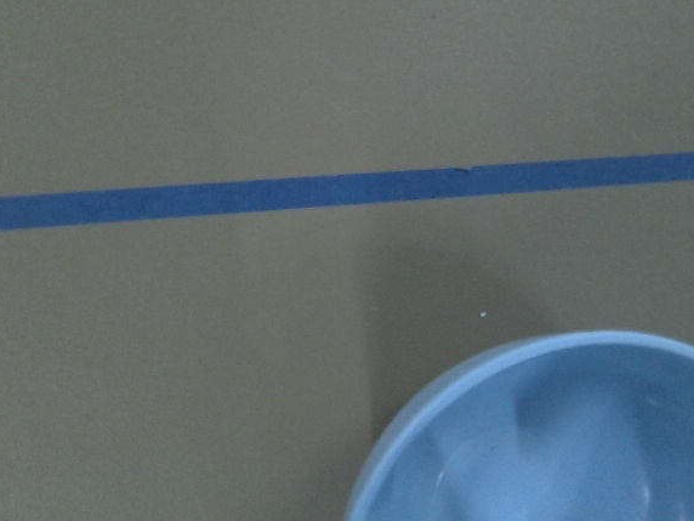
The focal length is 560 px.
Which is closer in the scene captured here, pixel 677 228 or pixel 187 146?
pixel 187 146

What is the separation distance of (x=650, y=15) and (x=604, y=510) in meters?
0.17

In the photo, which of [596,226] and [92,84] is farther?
[596,226]

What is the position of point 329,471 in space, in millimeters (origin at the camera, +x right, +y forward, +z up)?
(-6, 187, -70)

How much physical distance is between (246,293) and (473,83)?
0.10 meters

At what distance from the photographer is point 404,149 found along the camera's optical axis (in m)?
0.19

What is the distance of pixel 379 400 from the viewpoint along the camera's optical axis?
0.19 metres

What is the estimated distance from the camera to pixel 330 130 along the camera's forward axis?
0.18 metres

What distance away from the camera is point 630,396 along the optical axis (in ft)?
0.61

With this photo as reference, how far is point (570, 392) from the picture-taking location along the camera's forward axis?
0.19 metres

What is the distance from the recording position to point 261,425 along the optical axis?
18.4cm

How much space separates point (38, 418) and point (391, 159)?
0.449 feet

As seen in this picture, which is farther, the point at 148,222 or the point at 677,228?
the point at 677,228

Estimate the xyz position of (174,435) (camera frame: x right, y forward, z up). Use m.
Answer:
(-0.055, 0.181, -0.055)

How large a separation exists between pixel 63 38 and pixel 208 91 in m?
0.04

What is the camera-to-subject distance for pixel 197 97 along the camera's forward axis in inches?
7.00

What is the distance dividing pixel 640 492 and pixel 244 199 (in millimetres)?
166

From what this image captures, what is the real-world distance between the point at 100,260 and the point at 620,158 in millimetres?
178

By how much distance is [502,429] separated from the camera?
187 millimetres

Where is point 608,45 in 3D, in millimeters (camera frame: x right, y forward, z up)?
(92, 195, 76)

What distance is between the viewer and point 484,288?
0.19 m
